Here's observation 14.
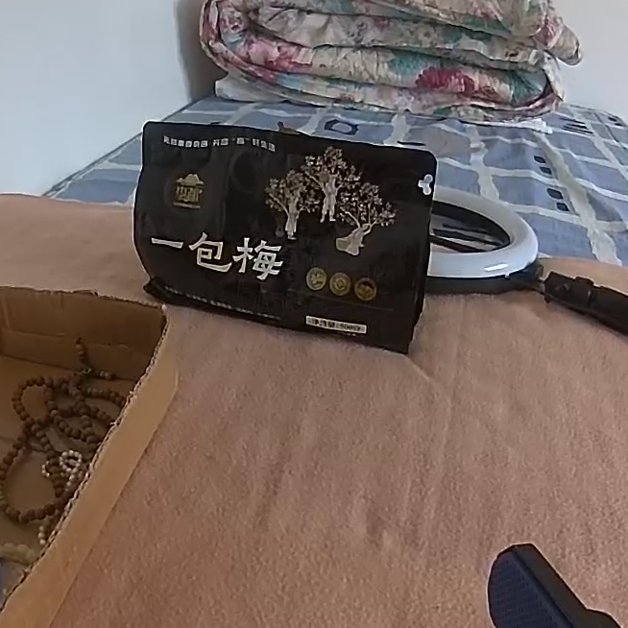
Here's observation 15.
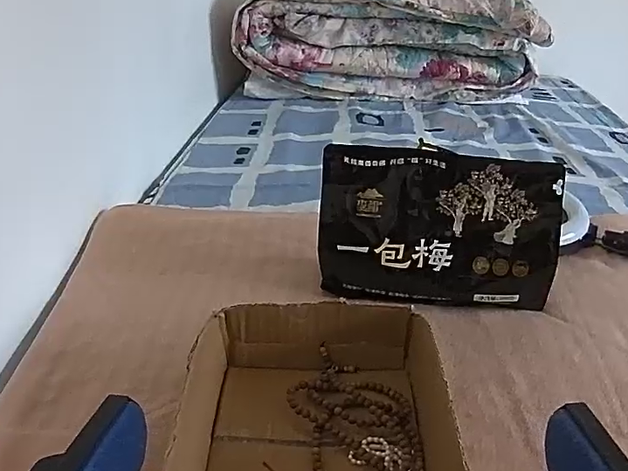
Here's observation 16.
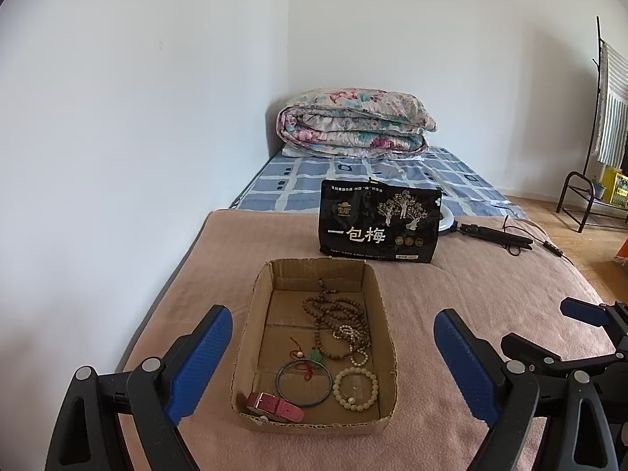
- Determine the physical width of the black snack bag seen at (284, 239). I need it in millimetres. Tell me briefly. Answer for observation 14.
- It measures about 150 millimeters.
